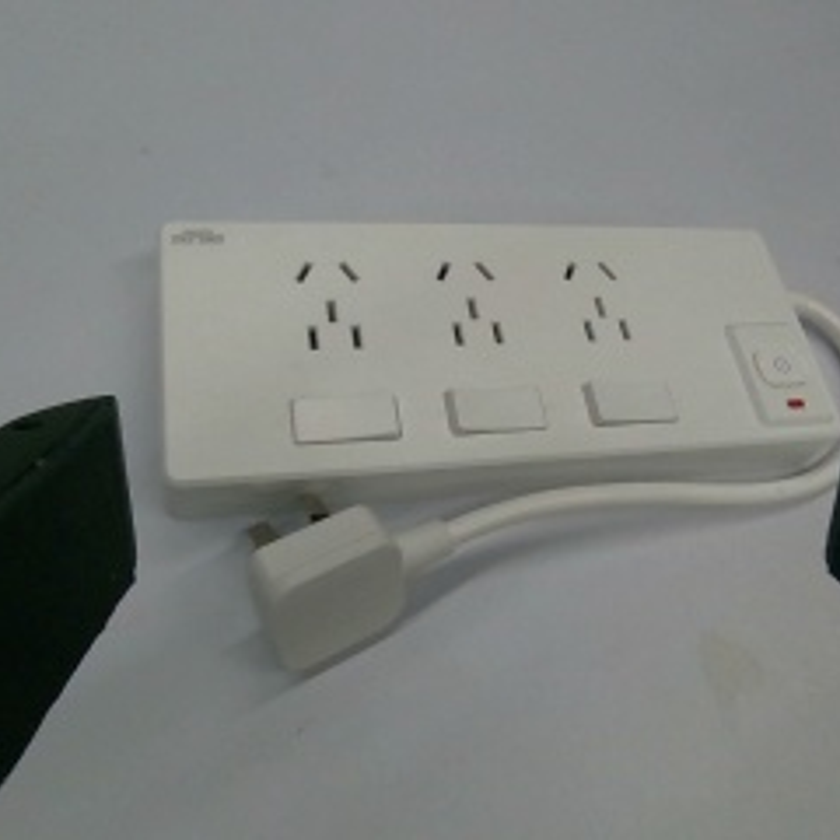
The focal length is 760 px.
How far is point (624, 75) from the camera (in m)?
0.340
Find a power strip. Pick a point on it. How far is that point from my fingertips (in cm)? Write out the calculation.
Where the fingertips would meet: pixel (498, 434), depth ≈ 11.2 cm
Power strip: pixel (407, 358), depth ≈ 22.3 cm
Forward = object depth - fingertip depth = 22.3 - 11.2 = 11.1 cm
Right of the fingertips ≈ -1.7 cm
Down from the fingertips ≈ -2.0 cm
Distance = sqrt(forward^2 + right^2 + down^2) = sqrt(11.1^2 + (-1.7)^2 + (-2.0)^2) = 11.4 cm
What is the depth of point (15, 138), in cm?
25.9
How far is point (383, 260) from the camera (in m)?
0.238
